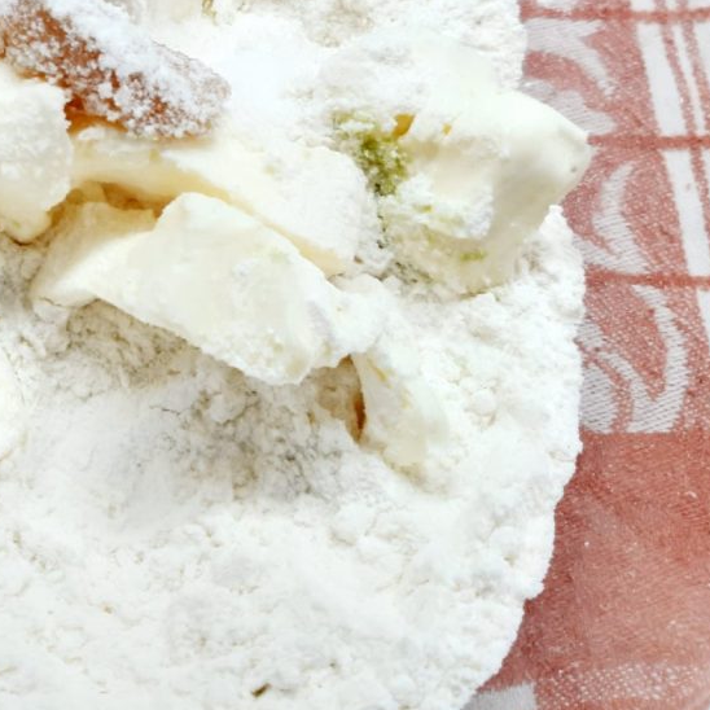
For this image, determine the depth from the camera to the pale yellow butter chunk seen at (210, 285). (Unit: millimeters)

approx. 306 millimeters

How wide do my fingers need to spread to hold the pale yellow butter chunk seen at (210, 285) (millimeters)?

approx. 22 millimeters

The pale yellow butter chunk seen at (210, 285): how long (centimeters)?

approx. 5.2 centimeters

